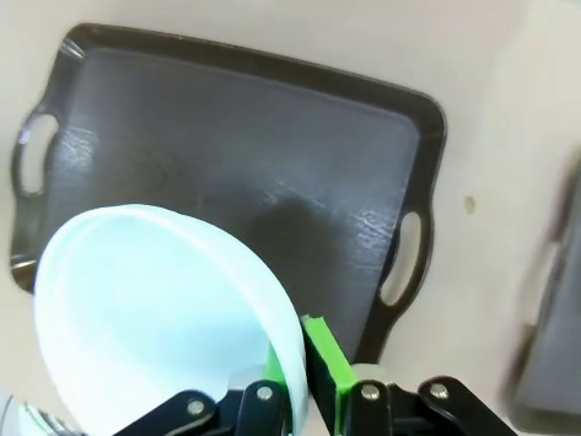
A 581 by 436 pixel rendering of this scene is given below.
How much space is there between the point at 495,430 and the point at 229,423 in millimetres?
64

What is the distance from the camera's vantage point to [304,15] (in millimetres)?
393

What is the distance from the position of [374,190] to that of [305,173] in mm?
63

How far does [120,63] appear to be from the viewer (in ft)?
1.355

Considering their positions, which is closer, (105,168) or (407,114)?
(407,114)

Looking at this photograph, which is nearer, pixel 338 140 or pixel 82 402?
pixel 82 402

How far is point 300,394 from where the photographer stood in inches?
4.63

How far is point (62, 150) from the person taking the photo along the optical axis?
0.423 m

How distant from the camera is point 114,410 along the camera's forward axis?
16.9cm

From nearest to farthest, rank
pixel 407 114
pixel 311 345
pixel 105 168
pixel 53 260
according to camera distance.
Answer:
pixel 311 345 < pixel 53 260 < pixel 407 114 < pixel 105 168

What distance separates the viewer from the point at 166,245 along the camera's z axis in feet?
0.507

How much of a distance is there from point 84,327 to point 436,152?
303mm

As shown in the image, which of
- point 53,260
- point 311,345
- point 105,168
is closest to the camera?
point 311,345

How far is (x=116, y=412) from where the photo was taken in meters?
0.169

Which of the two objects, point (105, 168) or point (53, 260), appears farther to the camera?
point (105, 168)

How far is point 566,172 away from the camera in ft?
1.220

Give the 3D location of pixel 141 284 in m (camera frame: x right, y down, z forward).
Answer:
(-0.057, 0.025, 0.163)

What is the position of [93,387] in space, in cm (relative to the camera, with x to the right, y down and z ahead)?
(-8.3, 7.2, 16.7)

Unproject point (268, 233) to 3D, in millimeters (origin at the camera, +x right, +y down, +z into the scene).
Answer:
(-20, 14, 403)

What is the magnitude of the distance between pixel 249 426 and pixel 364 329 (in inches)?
12.52

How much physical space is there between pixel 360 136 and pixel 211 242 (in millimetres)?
288

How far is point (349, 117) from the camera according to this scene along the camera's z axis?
0.391 m

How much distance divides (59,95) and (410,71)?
1.152ft
